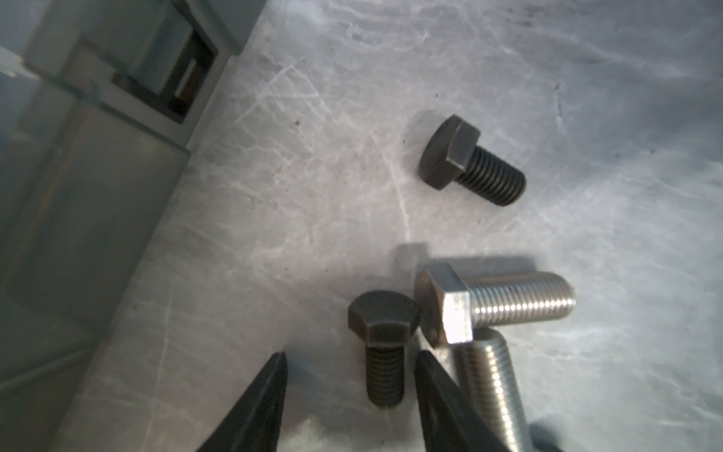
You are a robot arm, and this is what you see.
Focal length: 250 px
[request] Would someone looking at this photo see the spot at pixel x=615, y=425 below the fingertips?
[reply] Yes.
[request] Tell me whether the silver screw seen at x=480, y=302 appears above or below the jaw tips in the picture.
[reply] In the picture, the silver screw seen at x=480, y=302 is above the jaw tips.
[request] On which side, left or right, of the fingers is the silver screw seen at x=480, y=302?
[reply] Going by the photo, right.
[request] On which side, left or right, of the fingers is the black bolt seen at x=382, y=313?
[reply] Going by the photo, right.
